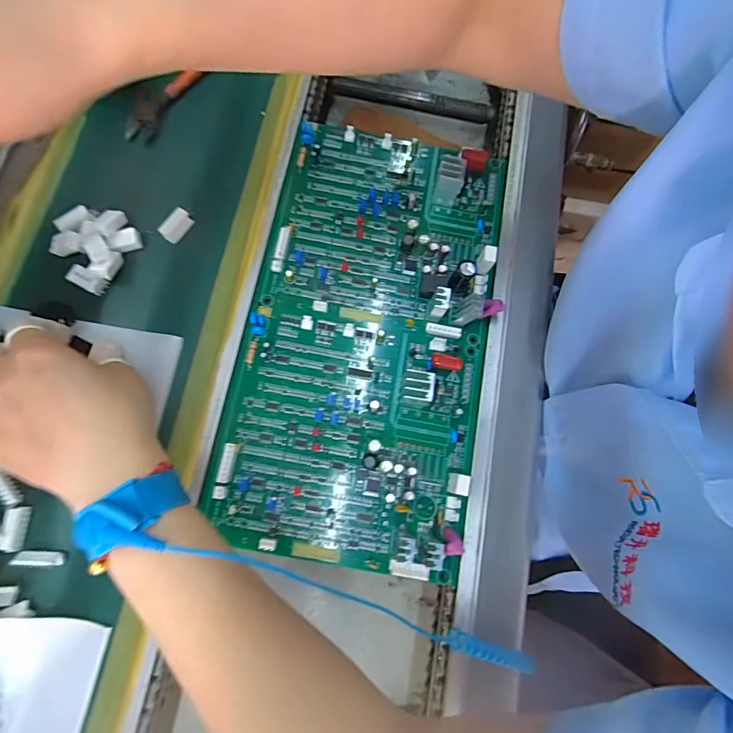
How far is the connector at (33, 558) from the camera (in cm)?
26.5
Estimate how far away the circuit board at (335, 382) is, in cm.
32.4
